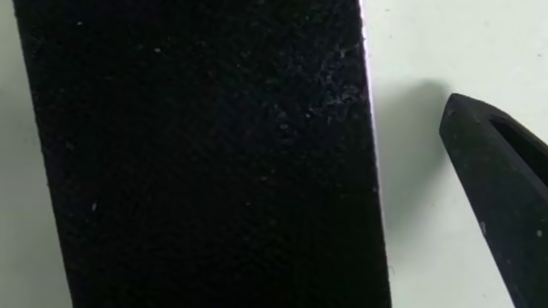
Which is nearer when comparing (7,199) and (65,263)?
(65,263)

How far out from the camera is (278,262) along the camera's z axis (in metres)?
0.109

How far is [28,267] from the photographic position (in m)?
0.136

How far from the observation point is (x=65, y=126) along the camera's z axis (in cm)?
10.0

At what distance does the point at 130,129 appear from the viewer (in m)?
0.101

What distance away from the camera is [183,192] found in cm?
10.4

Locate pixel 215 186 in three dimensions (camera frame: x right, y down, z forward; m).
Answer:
(-0.010, 0.005, 0.105)

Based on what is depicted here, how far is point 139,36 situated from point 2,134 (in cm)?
5.1

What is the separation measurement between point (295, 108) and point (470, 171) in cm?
3.7

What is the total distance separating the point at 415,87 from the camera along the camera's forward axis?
0.138 m

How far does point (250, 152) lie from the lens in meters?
0.104

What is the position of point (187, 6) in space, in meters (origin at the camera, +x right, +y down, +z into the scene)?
(-0.014, -0.023, 0.099)

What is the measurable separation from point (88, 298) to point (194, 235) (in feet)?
0.071

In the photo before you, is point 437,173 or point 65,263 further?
point 437,173

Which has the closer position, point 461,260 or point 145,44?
point 145,44

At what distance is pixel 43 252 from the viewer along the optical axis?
0.445 ft

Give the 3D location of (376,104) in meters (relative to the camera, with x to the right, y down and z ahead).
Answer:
(0.021, -0.010, 0.138)

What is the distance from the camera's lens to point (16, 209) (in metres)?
0.133

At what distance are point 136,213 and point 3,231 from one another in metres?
0.048

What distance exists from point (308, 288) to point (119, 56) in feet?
0.165
